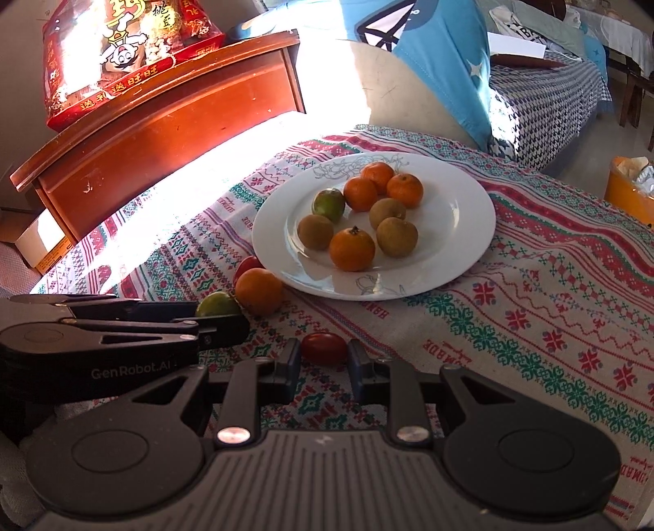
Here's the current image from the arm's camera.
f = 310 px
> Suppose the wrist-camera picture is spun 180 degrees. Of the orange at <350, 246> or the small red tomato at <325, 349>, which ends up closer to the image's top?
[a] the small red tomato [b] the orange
a
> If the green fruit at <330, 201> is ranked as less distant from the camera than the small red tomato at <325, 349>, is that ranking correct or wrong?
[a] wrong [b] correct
a
